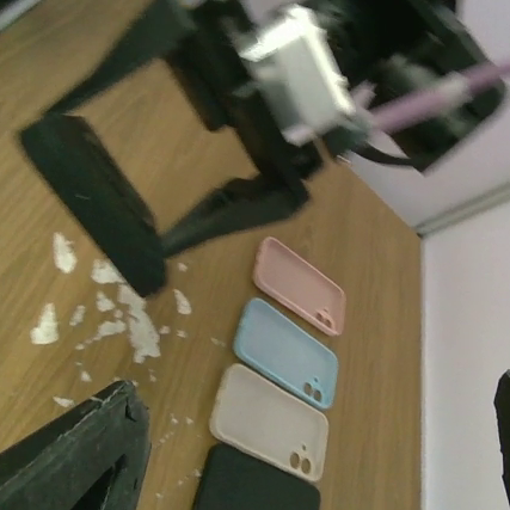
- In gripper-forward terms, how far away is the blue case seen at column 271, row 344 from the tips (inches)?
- 14.1 inches
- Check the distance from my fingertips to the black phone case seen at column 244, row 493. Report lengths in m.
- 0.399 meters
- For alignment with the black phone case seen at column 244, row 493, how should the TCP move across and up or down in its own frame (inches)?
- 2.8 inches to the left / 12.9 inches down
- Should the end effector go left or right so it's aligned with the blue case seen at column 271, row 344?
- left
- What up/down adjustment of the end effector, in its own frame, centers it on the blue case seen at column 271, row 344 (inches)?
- 10.5 inches down
